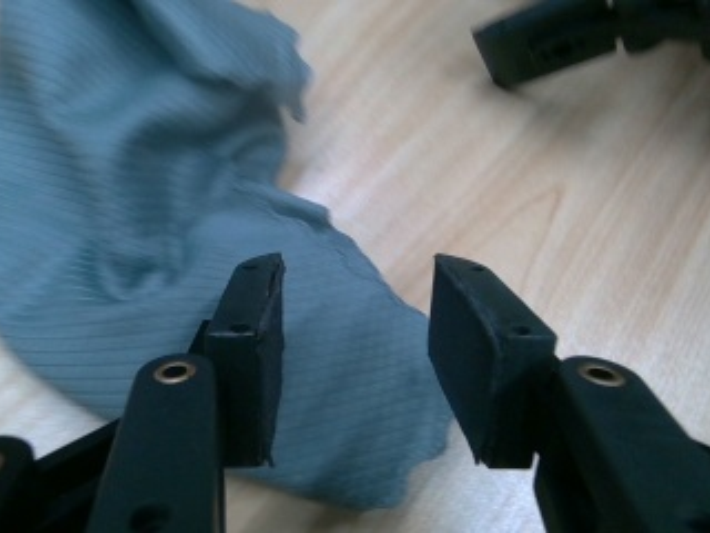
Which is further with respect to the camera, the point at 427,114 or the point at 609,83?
the point at 609,83

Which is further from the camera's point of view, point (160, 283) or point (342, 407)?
point (160, 283)

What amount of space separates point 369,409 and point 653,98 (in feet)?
0.550

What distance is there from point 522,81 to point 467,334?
12.5 centimetres

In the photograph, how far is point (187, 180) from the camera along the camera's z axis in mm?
132

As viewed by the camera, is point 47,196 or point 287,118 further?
point 287,118

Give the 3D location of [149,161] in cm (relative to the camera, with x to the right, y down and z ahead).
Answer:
(-5.4, -2.8, 12.1)

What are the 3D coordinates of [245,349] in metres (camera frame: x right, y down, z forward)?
(-0.016, 0.012, 0.069)

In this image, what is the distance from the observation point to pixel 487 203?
0.156 meters

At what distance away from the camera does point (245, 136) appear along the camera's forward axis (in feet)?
0.458

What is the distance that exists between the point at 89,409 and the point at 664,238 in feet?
0.560

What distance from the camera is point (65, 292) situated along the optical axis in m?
0.120

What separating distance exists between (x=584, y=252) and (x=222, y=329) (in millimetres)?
122

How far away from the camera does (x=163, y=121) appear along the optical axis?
0.389 feet

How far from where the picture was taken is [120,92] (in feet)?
0.392

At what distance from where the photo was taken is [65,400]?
110 millimetres

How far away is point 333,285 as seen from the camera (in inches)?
4.29

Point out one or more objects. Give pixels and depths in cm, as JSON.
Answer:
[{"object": "grey cloth", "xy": [127, 200], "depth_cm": 12.0}]
